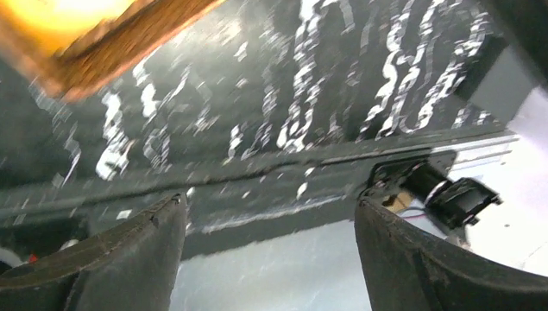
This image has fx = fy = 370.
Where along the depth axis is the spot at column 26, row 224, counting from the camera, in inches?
14.6 in
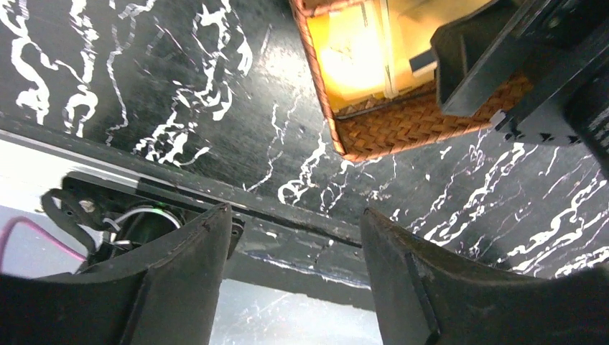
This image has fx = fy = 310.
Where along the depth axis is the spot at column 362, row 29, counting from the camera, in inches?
9.6 in
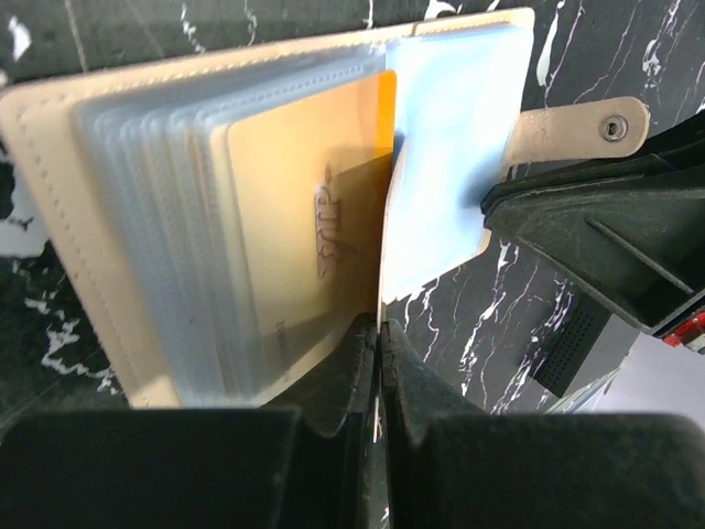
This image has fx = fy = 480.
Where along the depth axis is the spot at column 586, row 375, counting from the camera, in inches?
16.0 in
